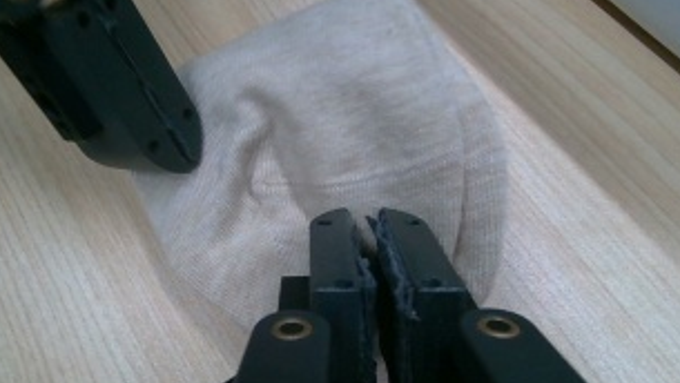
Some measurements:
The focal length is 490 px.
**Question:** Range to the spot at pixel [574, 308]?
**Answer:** Approx. 4.7 inches

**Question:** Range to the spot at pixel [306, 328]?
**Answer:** Approx. 2.4 inches

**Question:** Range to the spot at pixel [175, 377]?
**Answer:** Approx. 4.4 inches

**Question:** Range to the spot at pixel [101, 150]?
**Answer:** Approx. 3.9 inches

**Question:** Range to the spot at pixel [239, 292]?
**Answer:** Approx. 4.0 inches

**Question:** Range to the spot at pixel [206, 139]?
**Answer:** Approx. 4.2 inches

